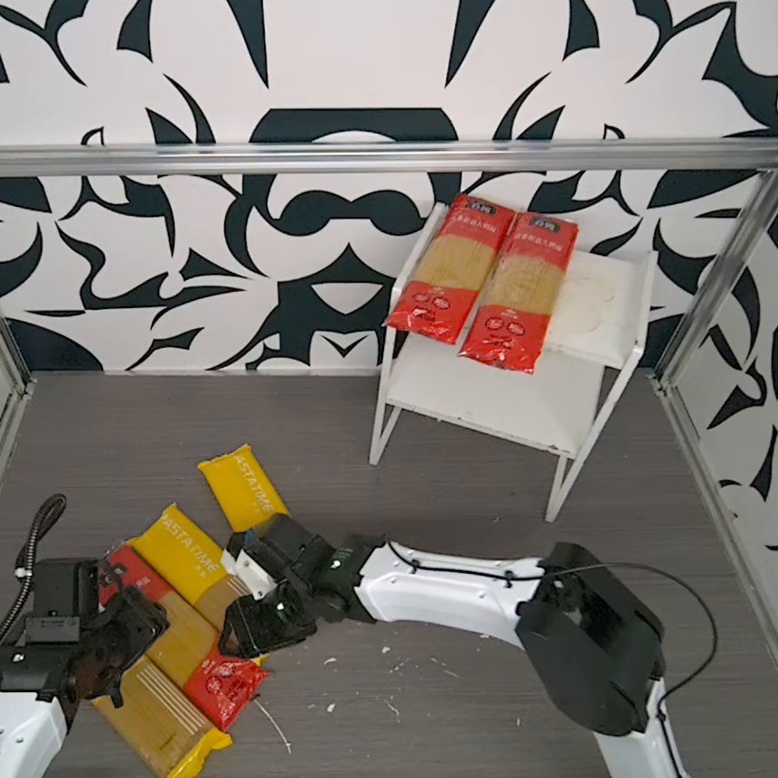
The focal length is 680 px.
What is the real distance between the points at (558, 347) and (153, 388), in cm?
73.4
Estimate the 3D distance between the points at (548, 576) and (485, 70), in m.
0.68
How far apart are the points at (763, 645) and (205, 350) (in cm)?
97.2
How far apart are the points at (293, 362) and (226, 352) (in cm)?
12.6
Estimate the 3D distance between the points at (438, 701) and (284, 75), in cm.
83.5
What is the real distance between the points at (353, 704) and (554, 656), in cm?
42.4
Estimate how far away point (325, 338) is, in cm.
123.4
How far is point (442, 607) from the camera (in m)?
0.60
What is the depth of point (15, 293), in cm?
115.6
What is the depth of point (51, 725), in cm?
54.9
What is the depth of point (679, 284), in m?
1.16
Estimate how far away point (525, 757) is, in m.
0.83
